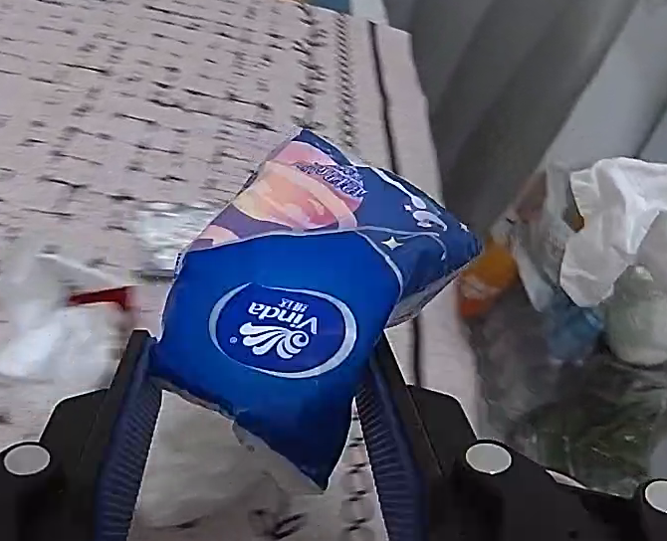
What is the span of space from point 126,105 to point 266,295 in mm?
270

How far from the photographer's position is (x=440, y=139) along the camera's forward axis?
898 mm

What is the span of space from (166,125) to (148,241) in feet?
0.389

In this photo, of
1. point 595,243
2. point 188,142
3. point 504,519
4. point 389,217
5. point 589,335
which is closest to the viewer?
point 504,519

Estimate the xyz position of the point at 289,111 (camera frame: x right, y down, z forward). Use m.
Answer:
(-0.027, -0.101, 0.380)

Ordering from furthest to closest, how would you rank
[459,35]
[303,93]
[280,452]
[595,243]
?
[459,35] → [303,93] → [595,243] → [280,452]

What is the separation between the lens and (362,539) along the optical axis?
8.26 inches

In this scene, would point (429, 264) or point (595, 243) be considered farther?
point (595, 243)

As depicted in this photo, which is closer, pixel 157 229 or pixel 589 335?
pixel 157 229

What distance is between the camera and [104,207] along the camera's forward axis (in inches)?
10.93

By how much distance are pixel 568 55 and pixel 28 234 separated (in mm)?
615

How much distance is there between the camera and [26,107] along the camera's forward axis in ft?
1.011

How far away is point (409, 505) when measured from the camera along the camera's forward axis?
3.23 inches

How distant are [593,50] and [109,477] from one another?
2.261ft

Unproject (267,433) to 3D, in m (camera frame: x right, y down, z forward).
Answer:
(-0.011, 0.029, 0.104)

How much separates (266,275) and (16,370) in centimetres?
11.6

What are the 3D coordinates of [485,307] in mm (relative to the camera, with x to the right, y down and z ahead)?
(313, 81, 1237)

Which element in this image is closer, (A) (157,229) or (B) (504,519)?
(B) (504,519)

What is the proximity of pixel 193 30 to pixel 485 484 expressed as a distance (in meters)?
0.420

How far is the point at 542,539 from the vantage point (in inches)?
2.73

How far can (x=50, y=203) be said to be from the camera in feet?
0.881

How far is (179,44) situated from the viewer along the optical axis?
402 mm

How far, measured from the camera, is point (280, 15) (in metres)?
0.481
